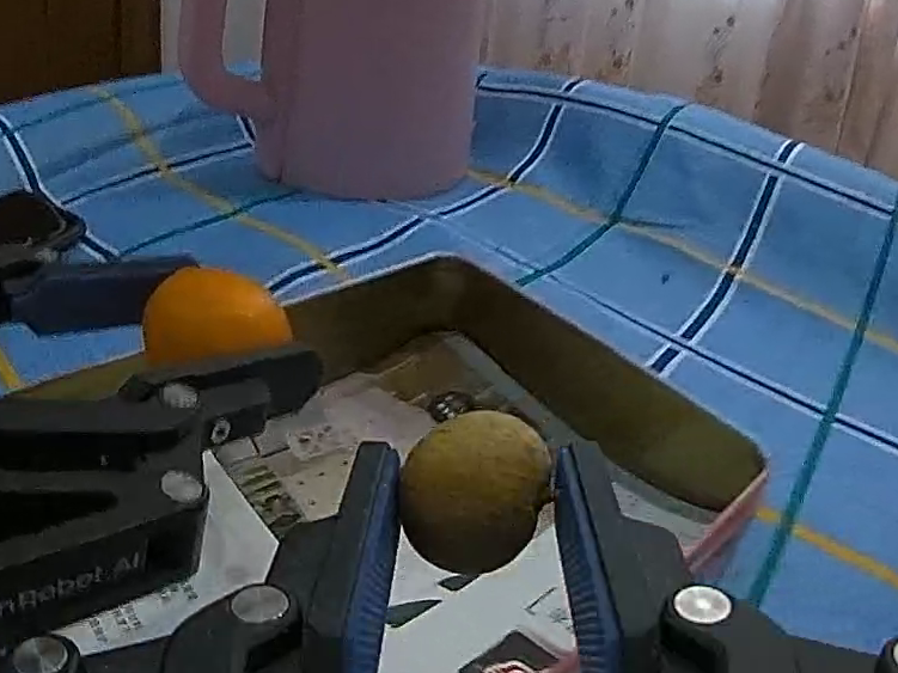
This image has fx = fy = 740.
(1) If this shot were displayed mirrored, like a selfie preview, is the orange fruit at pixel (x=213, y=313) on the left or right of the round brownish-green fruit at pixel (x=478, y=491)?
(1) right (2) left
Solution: 1
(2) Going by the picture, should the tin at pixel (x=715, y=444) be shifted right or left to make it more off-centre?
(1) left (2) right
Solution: 2
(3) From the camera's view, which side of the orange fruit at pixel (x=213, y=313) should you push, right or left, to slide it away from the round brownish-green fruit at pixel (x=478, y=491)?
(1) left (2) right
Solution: 2
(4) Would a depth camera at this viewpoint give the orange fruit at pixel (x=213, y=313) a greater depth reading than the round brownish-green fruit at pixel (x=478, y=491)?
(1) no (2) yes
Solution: 2
